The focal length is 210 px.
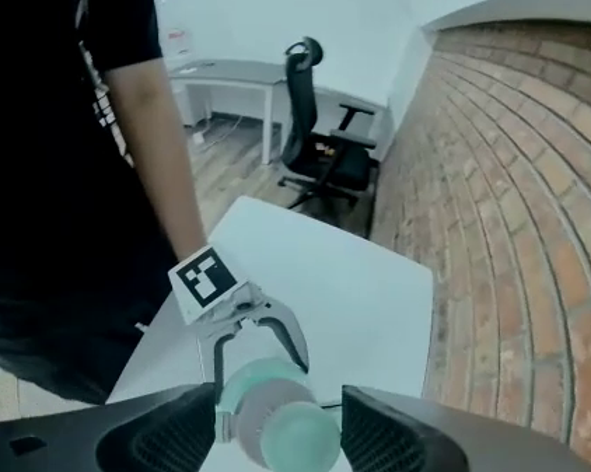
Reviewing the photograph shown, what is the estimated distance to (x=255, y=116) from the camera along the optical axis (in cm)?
261.4

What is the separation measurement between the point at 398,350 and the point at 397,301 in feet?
0.39

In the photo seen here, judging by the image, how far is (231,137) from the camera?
2.39m

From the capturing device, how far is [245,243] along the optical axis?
51.9 centimetres

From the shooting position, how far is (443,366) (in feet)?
1.10

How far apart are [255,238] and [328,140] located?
1306 millimetres

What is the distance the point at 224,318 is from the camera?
0.23 m

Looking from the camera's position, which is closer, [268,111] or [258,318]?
[258,318]

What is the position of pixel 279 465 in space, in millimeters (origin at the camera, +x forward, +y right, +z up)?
(62, -6, -106)

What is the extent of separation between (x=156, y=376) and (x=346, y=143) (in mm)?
1201

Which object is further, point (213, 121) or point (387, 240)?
point (213, 121)

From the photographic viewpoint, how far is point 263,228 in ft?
1.82

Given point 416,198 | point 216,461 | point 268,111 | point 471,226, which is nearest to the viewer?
point 216,461

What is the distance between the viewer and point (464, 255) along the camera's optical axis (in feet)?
1.46

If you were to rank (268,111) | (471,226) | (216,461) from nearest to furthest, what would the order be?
(216,461)
(471,226)
(268,111)

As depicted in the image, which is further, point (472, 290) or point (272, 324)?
point (472, 290)

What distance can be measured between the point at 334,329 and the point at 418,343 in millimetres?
209

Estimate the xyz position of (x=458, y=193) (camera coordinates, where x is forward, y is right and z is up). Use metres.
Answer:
(0.573, 0.489, 0.147)

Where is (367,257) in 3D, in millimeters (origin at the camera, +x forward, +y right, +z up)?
(543, 189, -51)

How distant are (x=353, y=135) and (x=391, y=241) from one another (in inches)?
22.48

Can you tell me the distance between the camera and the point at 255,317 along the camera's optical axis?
0.25 metres

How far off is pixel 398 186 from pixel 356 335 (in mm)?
1125

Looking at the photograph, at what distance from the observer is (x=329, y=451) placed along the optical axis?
0.07 m
